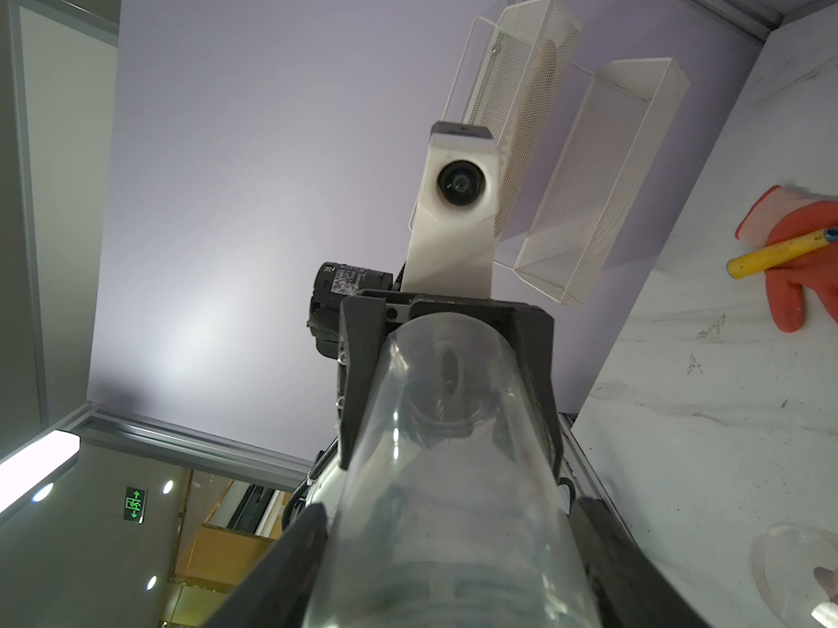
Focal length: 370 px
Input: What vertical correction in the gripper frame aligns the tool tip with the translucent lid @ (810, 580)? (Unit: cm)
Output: Down: 16.7 cm.
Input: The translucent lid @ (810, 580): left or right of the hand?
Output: Right.
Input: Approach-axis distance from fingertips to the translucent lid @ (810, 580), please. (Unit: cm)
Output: Roughly 8.1 cm.
